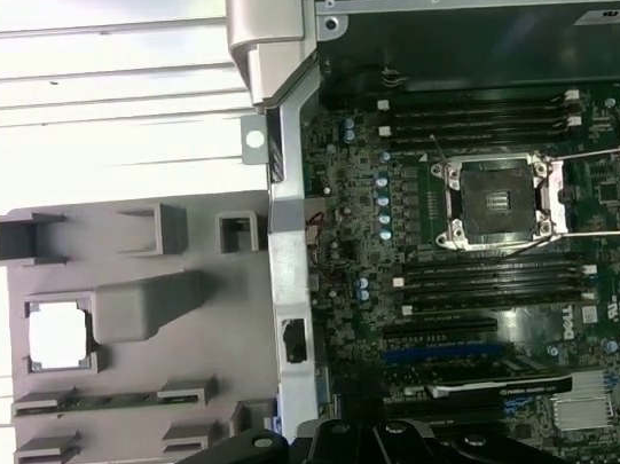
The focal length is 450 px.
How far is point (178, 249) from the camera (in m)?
0.358
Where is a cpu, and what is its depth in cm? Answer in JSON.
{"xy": [59, 336], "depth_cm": 34.6}
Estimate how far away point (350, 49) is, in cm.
26.9
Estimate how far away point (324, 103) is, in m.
0.363
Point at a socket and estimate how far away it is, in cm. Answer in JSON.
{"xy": [499, 201], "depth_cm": 35.8}
